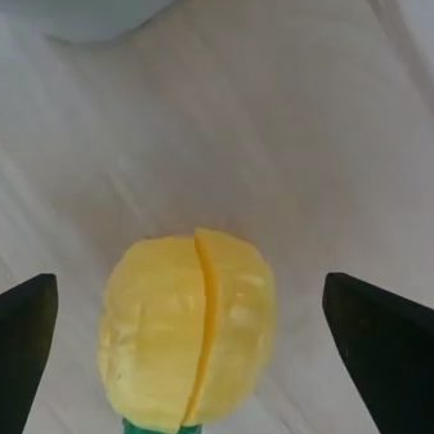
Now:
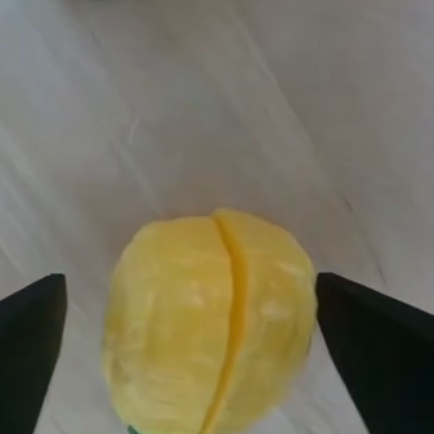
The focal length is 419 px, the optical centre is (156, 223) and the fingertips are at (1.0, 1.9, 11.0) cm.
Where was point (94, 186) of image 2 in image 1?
[86, 204]
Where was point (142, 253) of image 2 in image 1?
[131, 269]
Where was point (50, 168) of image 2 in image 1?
[46, 188]
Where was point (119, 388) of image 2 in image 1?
[112, 384]
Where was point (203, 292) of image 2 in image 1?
[181, 301]
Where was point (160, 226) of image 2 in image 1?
[147, 244]
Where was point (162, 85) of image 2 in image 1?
[146, 120]
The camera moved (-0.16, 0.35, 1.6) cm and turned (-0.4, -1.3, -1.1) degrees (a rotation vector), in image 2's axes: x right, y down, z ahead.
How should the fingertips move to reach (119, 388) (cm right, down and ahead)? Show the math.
In image 1: (112, 384)
Lens distortion: small
With the camera's turn undone = (112, 384) rotated by (0.4, 1.3, 1.1) degrees = (119, 380)
Parallax in y = 380 - 388 = -8 px, too small to triangulate
Depth ~ 9.0 cm
Right of the camera = (x - centre x) * depth / focal length = (119 - 156) * 9.0 / 419 = -0.8 cm
Down from the camera = (y - centre y) * depth / focal length = (388 - 223) * 9.0 / 419 = 3.5 cm
Offset = (right, down, depth) - fingertips = (-0.8, 3.5, 9.0) - (1.0, 1.9, 11.0) = (-1.8, 1.6, -2.0) cm
Between the fingers? yes
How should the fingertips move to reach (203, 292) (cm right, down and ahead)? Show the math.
In image 1: (181, 301)
Lens distortion: small
With the camera's turn undone = (181, 301) rotated by (0.4, 1.3, 1.1) degrees = (189, 299)
Parallax in x = 189 - 203 = -14 px
Pixels from centre = 189 - 156 = 33 px
Depth = (focal length * move right - pixels from centre * move ahead) / parallax = (419 * (-0.16) - 33 * 1.6) / (-14) = (-67.04 - 52.8) / (-14) = -119.84 / (-14) = 8.6 cm
Right of the camera = (x - centre x) * depth / focal length = (203 - 156) * 8.6 / 419 = 1.0 cm
Down from the camera = (y - centre y) * depth / focal length = (292 - 223) * 8.6 / 419 = 1.4 cm
Offset = (right, down, depth) - fingertips = (1.0, 1.4, 8.6) - (1.0, 1.9, 11.0) = (0.0, -0.5, -2.4) cm
Between the fingers? maybe
